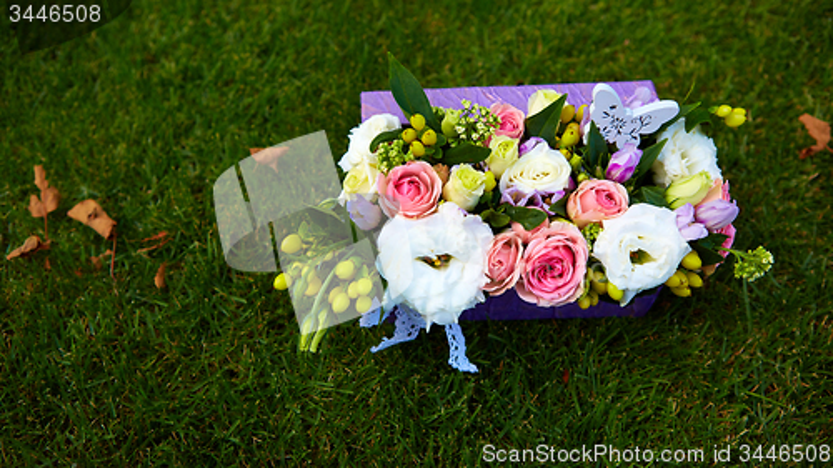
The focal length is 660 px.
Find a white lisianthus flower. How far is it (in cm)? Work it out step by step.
Location: (433, 262)
Opposite edges: (390, 305), (473, 215)
Apparent size = sqrt((473 - 390)**2 + (305 - 215)**2) = 122 px
Actual size ~ 7.1 cm
Distance = focal length * actual size / apparent size = 660 * 7.1 / 122 = 38.4 cm
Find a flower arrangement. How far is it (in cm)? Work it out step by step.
Location: (538, 204)
Opposite edges: (282, 280), (728, 194)
Apparent size = sqrt((728 - 282)**2 + (280 - 194)**2) = 454 px
Actual size ~ 27.9 cm
Distance = focal length * actual size / apparent size = 660 * 27.9 / 454 = 40.6 cm
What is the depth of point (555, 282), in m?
0.393
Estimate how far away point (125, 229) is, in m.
0.574
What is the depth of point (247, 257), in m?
0.527
